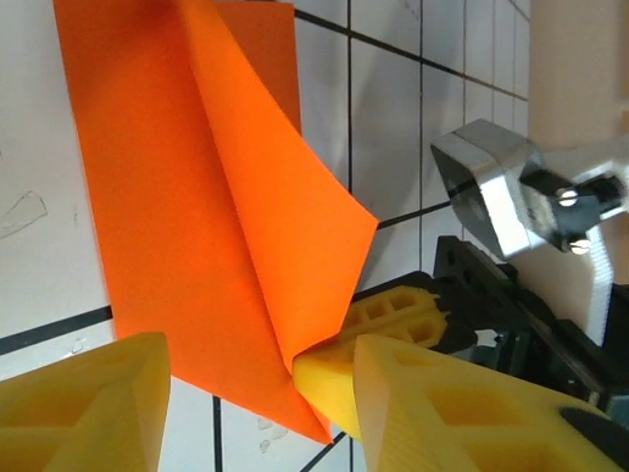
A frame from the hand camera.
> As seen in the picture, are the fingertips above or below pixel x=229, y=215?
below
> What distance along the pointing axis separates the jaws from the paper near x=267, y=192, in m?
~0.055 m
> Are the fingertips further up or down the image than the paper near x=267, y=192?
down
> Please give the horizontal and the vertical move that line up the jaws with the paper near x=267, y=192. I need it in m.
0.003 m right; 0.008 m up
